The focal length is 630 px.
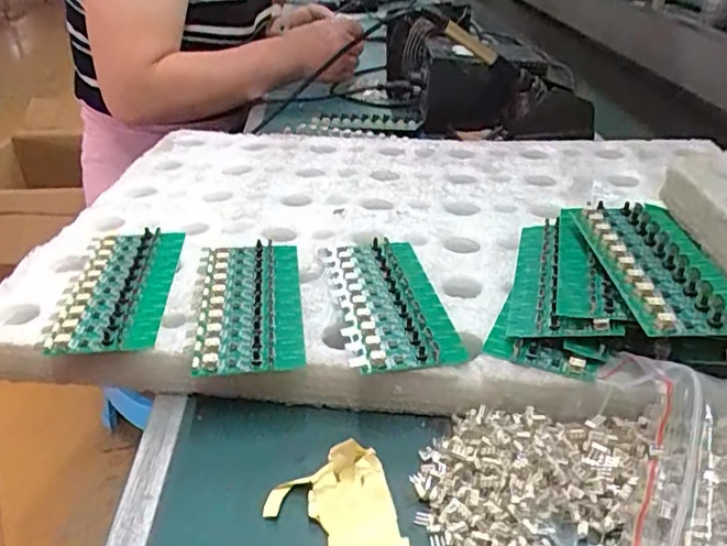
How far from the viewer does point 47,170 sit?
6.348 ft

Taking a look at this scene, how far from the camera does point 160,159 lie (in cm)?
63.3

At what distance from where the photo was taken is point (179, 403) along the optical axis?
1.239ft

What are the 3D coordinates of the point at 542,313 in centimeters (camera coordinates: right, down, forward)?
(10.5, 2.4, 36.9)

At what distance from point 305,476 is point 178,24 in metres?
0.740

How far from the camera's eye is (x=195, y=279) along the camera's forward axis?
16.66 inches

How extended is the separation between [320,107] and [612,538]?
675mm

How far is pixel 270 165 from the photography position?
23.75 inches

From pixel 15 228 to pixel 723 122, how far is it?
63.60 inches

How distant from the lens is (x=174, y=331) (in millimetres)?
378

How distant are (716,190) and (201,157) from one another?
45.2 centimetres

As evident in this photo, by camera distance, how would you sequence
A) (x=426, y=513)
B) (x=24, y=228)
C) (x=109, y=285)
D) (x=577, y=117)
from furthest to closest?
1. (x=24, y=228)
2. (x=577, y=117)
3. (x=109, y=285)
4. (x=426, y=513)

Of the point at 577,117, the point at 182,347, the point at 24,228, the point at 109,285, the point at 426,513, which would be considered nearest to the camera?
the point at 426,513

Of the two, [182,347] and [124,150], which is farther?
[124,150]

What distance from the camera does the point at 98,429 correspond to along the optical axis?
1366 millimetres

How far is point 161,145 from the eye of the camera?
2.144 feet

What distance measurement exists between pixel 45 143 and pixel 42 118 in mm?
78

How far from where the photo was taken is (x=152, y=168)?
0.604m

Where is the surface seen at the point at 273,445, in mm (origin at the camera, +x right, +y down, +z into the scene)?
(-50, 95, 349)

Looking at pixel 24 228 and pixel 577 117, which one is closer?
pixel 577 117

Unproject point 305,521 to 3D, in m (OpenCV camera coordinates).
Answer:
(-0.028, 0.120, 0.304)

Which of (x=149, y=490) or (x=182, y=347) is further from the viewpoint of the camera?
(x=182, y=347)

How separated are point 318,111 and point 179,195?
324 mm
